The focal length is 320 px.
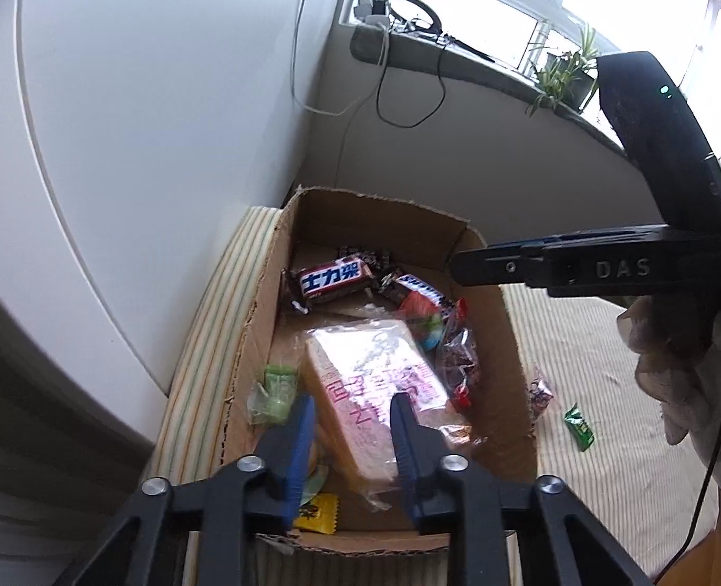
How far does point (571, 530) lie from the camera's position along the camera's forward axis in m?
0.05

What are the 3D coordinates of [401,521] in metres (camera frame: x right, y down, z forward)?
(0.028, 0.146, 0.168)

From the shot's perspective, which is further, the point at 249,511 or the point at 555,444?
the point at 555,444

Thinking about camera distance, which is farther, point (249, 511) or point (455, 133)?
point (455, 133)

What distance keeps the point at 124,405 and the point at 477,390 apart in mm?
237

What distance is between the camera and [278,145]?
40.1cm

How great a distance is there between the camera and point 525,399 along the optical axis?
0.18 meters

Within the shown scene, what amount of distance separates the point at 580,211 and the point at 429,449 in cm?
87.5

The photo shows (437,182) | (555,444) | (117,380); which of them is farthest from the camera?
(437,182)

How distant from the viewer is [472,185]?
696 millimetres

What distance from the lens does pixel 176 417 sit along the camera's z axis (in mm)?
182

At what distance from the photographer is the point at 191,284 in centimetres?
22.2

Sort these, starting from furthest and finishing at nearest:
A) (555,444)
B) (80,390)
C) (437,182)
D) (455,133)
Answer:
(437,182) > (455,133) > (555,444) > (80,390)

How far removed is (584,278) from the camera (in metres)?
0.10

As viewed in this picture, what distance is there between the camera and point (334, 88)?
56.1cm

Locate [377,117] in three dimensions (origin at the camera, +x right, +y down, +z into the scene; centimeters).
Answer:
(3.7, -36.7, 60.2)

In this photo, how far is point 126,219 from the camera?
0.400 ft

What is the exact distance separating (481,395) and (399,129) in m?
0.58

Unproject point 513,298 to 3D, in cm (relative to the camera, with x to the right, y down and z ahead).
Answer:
(17.5, 0.4, 33.8)

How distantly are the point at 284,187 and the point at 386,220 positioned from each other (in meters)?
0.31

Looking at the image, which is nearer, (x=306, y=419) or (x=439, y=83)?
(x=306, y=419)

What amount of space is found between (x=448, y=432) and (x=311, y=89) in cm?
56.6

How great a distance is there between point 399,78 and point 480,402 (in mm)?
600
